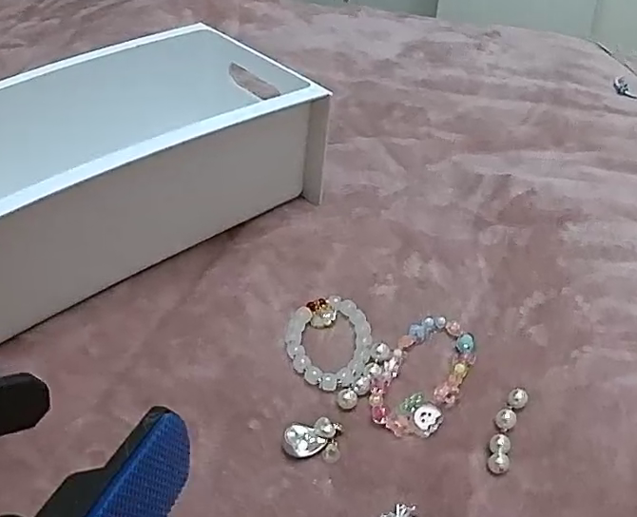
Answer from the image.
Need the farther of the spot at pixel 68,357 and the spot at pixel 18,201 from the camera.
The spot at pixel 68,357 is the farther one.

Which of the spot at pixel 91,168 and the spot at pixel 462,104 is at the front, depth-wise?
The spot at pixel 91,168 is closer to the camera.

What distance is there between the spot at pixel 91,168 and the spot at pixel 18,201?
The distance is about 0.048 meters.

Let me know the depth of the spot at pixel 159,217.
It's about 0.383 meters away.

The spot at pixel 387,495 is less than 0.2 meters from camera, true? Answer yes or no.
no

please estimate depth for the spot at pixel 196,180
Looks like 0.387 meters.

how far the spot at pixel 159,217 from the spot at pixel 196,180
Around 0.035 meters, point to point.

